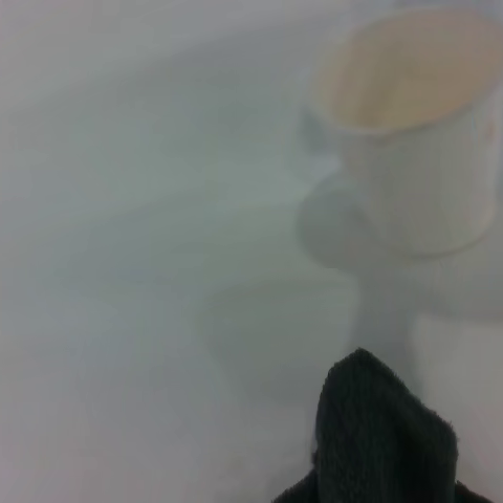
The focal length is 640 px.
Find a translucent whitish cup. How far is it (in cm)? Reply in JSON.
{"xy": [415, 126], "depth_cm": 21.4}
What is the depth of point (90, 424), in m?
0.282
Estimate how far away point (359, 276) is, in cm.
28.2
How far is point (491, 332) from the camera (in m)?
0.245
